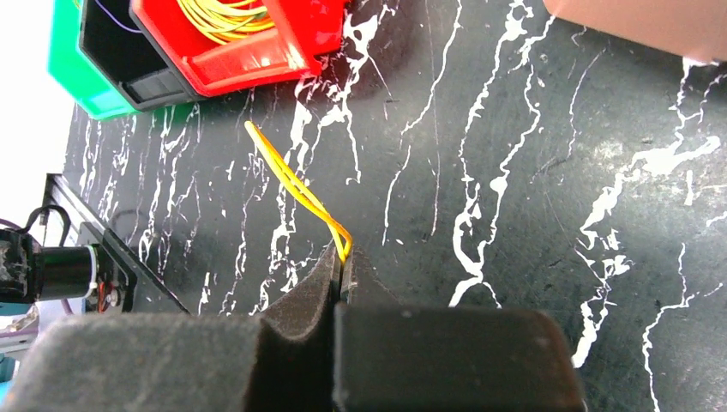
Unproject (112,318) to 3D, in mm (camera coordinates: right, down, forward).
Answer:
(-22, 10, 33)

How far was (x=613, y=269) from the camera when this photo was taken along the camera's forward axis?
13.4 centimetres

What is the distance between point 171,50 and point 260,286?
0.557 ft

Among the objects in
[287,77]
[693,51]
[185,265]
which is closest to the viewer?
[693,51]

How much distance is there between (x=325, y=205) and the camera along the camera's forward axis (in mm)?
228

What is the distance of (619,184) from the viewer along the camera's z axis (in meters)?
0.135

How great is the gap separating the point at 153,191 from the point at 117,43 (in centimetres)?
14.2

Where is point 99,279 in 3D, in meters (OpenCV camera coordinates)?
(-0.317, 0.083, 0.441)

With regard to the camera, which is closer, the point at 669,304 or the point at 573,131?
the point at 669,304

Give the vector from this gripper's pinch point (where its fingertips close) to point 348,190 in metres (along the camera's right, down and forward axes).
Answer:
(-0.001, -0.029, 0.068)

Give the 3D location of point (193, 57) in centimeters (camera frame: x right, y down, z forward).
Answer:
(-11.6, -10.4, 25.1)

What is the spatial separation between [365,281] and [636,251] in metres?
0.101

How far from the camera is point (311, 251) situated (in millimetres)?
233

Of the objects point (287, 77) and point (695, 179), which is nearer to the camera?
point (695, 179)

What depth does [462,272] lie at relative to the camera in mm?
170

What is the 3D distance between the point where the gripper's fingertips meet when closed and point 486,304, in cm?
6.7

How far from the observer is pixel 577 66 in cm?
14.6

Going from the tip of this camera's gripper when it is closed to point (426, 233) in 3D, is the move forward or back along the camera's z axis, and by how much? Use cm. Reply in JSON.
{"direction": "forward", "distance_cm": 3.4}

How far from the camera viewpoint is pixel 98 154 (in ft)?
1.669

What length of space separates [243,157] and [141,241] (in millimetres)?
200

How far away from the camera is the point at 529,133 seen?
0.156 m

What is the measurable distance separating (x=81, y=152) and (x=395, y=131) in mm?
576

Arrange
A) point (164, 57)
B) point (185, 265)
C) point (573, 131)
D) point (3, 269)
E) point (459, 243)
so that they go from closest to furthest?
point (573, 131), point (459, 243), point (164, 57), point (185, 265), point (3, 269)

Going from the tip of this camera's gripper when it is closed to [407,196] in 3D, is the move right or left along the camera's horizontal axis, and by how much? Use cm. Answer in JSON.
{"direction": "right", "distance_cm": 3.0}

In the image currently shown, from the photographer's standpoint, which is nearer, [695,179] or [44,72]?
[695,179]

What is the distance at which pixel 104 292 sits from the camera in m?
0.439

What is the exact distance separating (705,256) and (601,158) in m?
0.045
